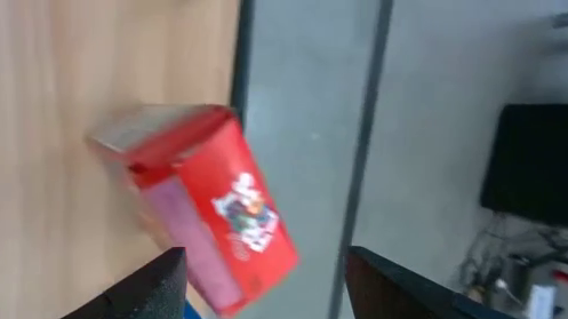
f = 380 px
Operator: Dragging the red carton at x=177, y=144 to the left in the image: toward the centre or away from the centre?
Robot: away from the centre
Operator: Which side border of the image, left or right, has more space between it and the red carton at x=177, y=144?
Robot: right
